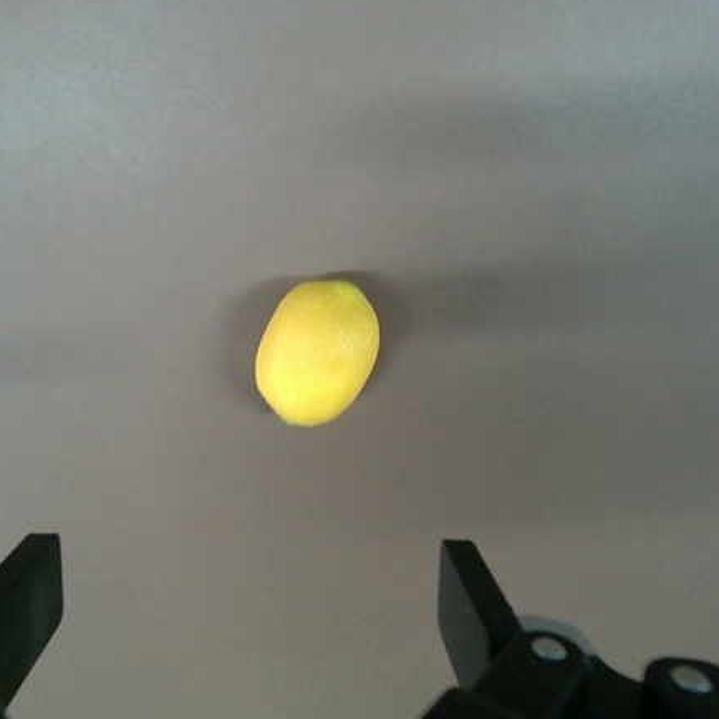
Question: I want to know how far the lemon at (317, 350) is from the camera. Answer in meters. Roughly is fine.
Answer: The lemon at (317, 350) lies at roughly 0.33 meters from the camera.

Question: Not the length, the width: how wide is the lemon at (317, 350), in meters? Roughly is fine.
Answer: For the lemon at (317, 350), the width is 0.06 meters.

